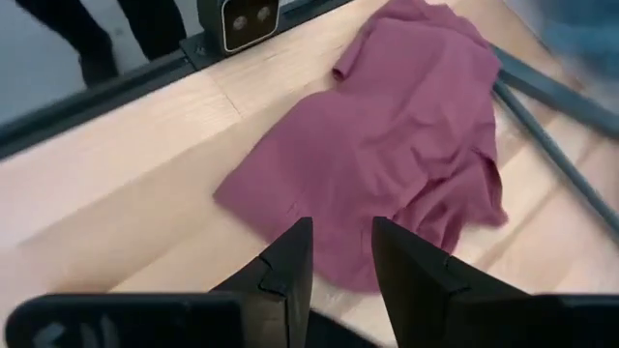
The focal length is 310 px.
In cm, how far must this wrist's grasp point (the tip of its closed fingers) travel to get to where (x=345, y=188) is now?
8.8

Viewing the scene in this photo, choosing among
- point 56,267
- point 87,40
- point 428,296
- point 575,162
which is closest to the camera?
point 428,296

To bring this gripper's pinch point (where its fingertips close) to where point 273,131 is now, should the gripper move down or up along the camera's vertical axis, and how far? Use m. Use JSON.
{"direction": "up", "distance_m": 0.047}

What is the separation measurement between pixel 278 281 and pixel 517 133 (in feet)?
0.938

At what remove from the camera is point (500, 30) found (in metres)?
0.299

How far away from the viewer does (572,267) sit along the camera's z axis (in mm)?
247

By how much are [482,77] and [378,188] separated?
0.125 metres

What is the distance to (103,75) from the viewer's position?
7.64 inches

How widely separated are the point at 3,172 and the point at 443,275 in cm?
22.1

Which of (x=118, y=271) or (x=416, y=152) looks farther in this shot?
(x=416, y=152)

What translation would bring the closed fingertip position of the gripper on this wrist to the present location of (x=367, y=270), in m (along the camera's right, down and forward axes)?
(0.024, 0.039, 0.082)

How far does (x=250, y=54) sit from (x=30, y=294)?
191mm

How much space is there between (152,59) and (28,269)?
139 mm

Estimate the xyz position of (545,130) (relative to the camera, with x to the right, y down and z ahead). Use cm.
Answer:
(20.3, -3.9, 26.8)

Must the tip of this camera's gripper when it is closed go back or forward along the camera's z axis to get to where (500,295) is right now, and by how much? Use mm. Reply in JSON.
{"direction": "back", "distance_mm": 54}

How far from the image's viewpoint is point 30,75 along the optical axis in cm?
18.3

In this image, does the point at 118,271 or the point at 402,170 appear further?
the point at 402,170

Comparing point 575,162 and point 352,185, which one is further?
point 575,162

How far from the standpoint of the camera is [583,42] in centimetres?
29.1

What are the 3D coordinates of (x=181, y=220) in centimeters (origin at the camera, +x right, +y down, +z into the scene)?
(-7.7, 2.7, 18.4)

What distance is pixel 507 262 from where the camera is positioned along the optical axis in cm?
23.3

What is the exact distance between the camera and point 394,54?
227 millimetres

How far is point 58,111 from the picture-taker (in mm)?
181

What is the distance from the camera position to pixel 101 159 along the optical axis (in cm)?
18.2

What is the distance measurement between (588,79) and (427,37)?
0.195 m

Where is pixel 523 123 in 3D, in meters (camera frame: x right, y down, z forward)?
(0.187, -0.046, 0.271)

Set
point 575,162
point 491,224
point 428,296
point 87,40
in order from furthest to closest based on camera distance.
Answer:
1. point 575,162
2. point 491,224
3. point 87,40
4. point 428,296
